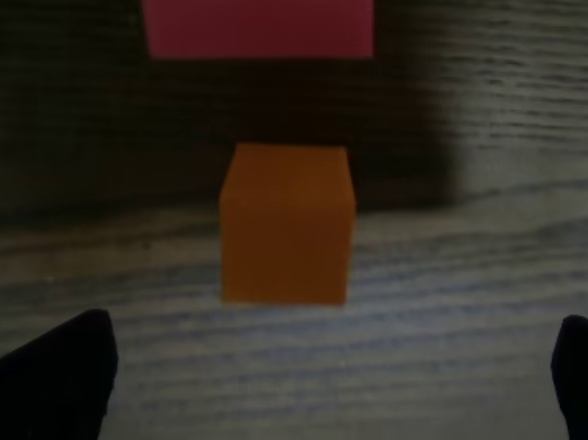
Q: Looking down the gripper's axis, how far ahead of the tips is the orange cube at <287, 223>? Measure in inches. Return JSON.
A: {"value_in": 0.4}
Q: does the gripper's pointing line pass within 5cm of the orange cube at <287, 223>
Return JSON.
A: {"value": true}
